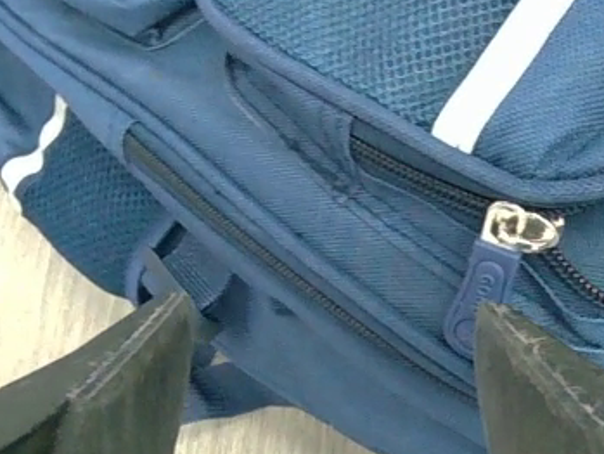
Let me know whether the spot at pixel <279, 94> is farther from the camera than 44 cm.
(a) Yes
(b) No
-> (b)
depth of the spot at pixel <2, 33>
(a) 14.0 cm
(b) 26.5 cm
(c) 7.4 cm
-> (b)
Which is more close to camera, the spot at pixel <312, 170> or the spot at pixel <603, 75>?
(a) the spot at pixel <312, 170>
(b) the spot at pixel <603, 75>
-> (b)
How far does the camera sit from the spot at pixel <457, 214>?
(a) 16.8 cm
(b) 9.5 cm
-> (a)
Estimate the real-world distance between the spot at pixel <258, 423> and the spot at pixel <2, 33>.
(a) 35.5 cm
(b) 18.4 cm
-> (b)
